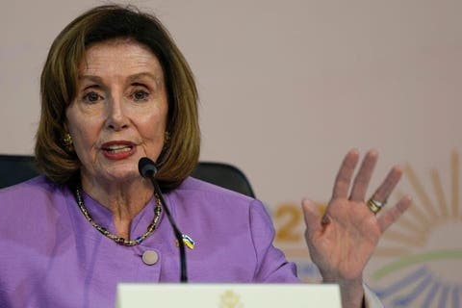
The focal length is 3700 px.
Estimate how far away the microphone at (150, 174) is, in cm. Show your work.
Edge pixels: (141, 158), (187, 281)
Physical span across the line of sight ≈ 15.6 cm
Span in the image = √((187 − 141)² + (281 − 158)²) = 131 px
Distance from the camera = focal length × physical span ÷ span in the image = 3700 × 15.6 ÷ 131 = 440.6 cm
